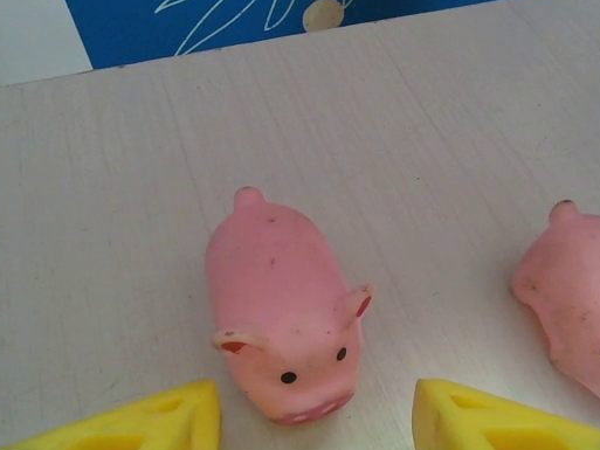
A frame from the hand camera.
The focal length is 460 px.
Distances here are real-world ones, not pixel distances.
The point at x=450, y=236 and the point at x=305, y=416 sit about 66 mm from each other.
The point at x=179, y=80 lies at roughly 152 mm from the camera.
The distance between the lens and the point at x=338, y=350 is 85 mm.
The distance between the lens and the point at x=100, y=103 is 145 mm.
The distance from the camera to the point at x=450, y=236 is 129 mm.
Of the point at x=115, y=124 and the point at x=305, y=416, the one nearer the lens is the point at x=305, y=416.
